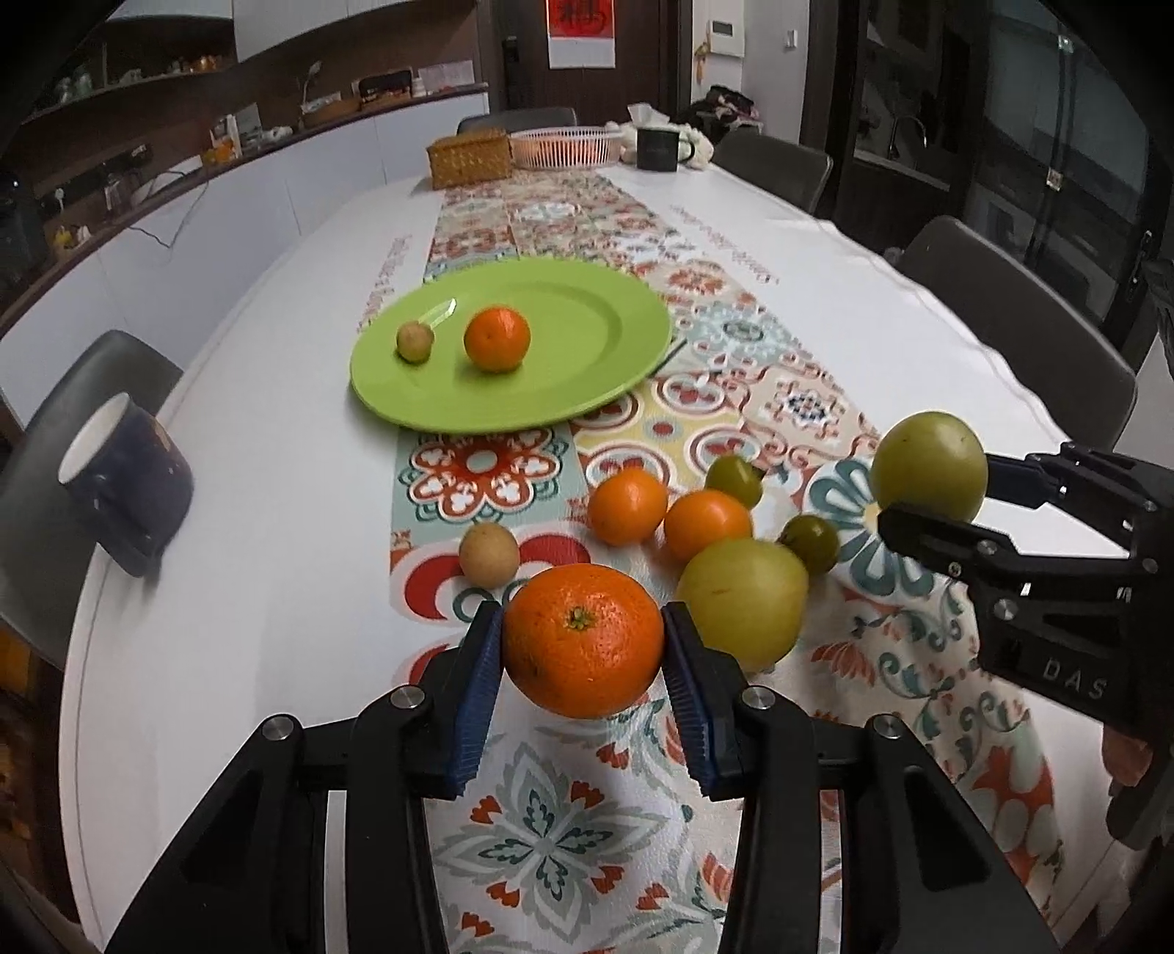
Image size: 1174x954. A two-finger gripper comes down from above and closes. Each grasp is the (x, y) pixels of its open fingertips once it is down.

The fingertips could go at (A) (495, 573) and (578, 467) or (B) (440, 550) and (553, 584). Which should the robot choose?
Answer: B

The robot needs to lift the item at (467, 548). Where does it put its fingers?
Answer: [[442, 585], [544, 547]]

